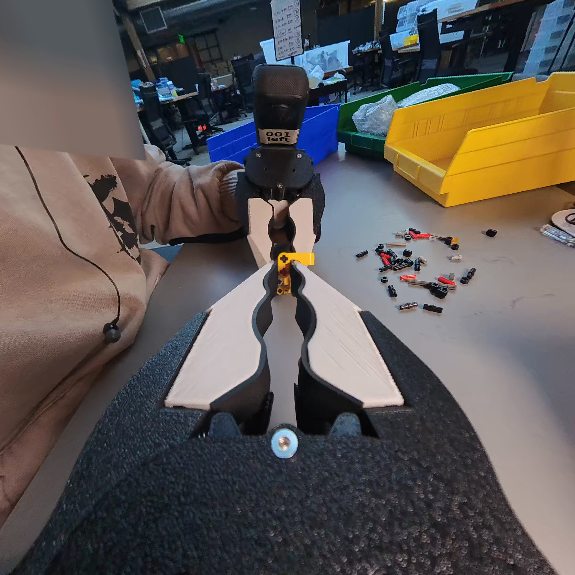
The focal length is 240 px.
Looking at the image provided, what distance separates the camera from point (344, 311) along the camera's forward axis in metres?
0.095

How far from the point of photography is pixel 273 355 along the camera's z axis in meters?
0.226

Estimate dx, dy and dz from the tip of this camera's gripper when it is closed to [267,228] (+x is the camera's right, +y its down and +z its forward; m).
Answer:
(-0.020, -0.044, 0.089)

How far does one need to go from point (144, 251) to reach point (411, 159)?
1.478 ft

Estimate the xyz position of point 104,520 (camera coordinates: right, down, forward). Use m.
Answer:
(-0.031, 0.040, 0.041)

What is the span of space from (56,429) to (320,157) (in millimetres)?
667

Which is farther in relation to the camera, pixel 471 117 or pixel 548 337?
pixel 471 117

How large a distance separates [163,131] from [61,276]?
12.983ft

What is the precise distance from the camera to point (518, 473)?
0.455 feet

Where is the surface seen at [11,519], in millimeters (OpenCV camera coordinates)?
(-190, 160, 166)

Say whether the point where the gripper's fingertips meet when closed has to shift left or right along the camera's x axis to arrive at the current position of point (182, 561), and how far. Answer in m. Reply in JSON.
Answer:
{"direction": "left", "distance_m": 0.016}

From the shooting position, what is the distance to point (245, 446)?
5.1 cm

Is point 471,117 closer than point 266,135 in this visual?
No

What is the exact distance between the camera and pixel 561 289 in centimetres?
22.2

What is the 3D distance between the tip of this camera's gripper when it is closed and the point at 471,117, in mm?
539

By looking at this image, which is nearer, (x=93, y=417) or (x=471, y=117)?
(x=93, y=417)

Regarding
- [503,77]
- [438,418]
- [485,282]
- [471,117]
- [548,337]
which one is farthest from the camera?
[503,77]

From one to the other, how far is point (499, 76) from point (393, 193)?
13.97 inches

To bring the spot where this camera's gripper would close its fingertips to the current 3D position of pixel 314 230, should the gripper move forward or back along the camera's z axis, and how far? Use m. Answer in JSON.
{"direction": "forward", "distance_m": 0.091}

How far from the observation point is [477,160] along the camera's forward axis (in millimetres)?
308

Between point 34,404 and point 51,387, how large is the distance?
0.051ft

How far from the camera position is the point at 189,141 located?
4756 millimetres

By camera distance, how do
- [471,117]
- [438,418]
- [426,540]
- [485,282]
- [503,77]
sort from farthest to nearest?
[503,77], [471,117], [485,282], [438,418], [426,540]

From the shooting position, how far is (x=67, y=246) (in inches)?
9.18

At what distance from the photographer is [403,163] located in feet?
1.348

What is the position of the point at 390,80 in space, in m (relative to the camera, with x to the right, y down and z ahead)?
(1.522, -3.060, 3.559)

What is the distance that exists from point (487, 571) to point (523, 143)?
1.408 feet
